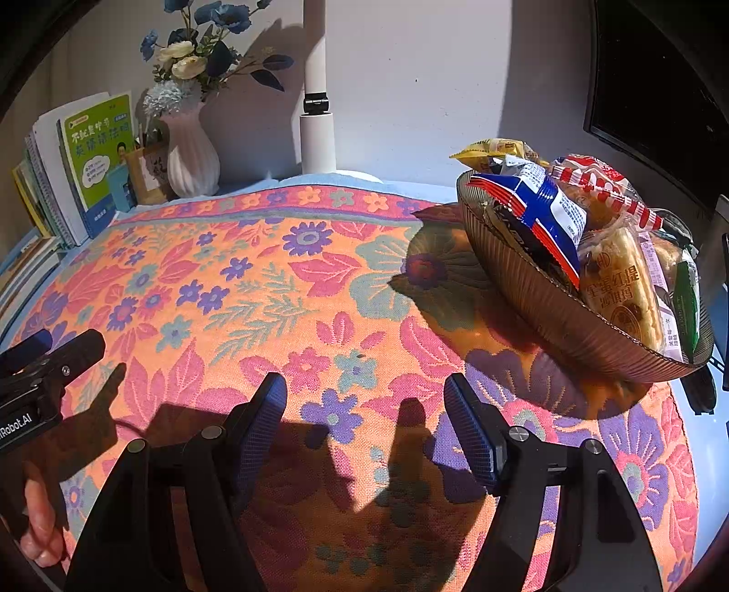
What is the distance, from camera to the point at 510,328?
0.173 meters

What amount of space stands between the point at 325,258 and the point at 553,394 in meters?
0.204

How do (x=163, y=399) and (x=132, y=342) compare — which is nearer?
(x=163, y=399)

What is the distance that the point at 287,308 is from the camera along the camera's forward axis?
197 millimetres

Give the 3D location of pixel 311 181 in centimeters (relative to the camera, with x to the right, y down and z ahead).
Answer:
(-5.8, -14.1, 29.8)

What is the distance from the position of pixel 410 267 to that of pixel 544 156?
31.4 cm

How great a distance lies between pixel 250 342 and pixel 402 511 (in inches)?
5.35

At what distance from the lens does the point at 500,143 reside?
0.177 metres

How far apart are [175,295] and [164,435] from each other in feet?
0.426

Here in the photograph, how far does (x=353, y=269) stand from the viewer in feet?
0.746

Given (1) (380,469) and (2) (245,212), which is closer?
(1) (380,469)

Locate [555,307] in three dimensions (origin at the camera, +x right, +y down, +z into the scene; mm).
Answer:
(93, 1, 112)

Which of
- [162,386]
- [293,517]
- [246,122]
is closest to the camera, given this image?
[293,517]

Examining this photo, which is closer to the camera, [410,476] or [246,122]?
[410,476]

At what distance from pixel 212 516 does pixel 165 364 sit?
0.152 metres

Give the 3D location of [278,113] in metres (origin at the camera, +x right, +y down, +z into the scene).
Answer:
(-0.130, -0.294, 0.345)

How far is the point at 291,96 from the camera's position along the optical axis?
1.065 feet

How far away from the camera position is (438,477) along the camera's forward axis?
113 mm

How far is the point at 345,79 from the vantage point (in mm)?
298

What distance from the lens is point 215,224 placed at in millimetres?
287

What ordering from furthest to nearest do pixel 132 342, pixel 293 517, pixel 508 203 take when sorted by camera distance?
pixel 132 342 > pixel 508 203 > pixel 293 517

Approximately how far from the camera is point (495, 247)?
5.37 inches

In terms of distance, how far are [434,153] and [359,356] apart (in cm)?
33.2
